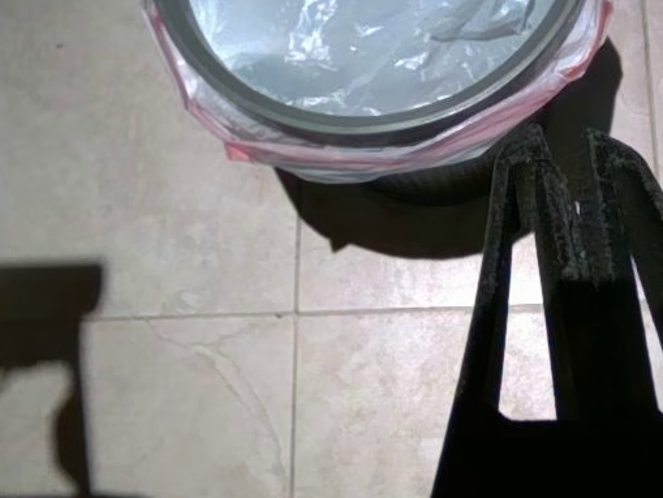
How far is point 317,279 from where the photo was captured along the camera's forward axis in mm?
723

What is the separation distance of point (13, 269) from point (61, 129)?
12.7 cm

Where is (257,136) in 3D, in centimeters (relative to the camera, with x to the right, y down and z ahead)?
(-3.9, -6.2, 47.8)

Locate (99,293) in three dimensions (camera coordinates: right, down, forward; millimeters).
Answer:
(-189, 36, 764)

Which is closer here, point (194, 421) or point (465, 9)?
point (465, 9)

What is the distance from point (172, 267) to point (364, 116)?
34.7 centimetres

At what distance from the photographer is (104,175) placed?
786 mm

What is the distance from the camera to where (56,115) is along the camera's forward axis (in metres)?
0.809

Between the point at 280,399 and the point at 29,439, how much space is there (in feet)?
0.678

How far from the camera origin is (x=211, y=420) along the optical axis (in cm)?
72.0

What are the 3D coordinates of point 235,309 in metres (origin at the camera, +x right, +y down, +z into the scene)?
(-0.076, 0.049, 0.734)

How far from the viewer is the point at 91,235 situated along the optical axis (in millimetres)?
777

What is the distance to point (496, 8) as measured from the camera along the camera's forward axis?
1.455 feet

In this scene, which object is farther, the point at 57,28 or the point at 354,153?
the point at 57,28

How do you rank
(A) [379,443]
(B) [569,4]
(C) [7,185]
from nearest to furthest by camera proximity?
(B) [569,4] < (A) [379,443] < (C) [7,185]

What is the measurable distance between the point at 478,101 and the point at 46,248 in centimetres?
47.6

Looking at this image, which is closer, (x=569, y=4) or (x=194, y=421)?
(x=569, y=4)

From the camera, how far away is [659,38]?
0.674 meters

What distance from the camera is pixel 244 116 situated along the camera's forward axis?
0.476 meters

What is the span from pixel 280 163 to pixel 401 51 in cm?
9.2

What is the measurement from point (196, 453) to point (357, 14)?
15.88 inches

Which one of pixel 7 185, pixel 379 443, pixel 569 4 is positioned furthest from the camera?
pixel 7 185

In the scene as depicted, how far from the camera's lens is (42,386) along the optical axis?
0.760 metres
